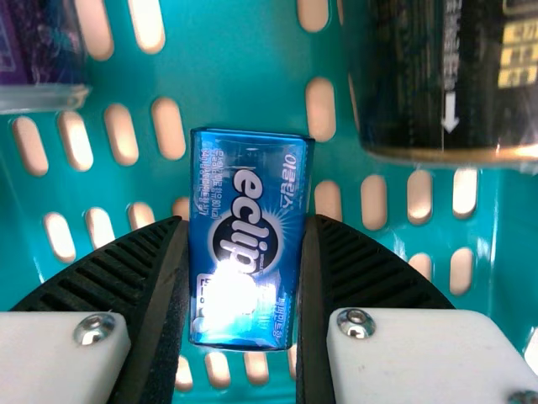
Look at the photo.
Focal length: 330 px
**Question:** Confirm or deny: the blue box located at (250, 176) is wider than 89 mm.
A: Yes B: No
**Answer:** B

**Question:** The length of the blue box located at (250, 176) is what?
A: 315 mm B: 155 mm C: 640 mm D: 76 mm
**Answer:** D

